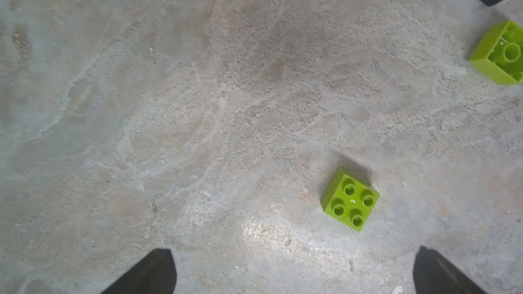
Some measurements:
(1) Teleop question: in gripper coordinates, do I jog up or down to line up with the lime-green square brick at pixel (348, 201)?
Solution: down
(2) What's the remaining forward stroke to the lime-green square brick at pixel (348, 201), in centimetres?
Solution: 7.7
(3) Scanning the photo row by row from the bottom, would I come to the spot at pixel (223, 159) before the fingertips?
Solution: no
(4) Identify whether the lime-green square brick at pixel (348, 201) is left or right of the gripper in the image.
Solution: right
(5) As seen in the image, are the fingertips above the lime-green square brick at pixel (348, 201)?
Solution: no
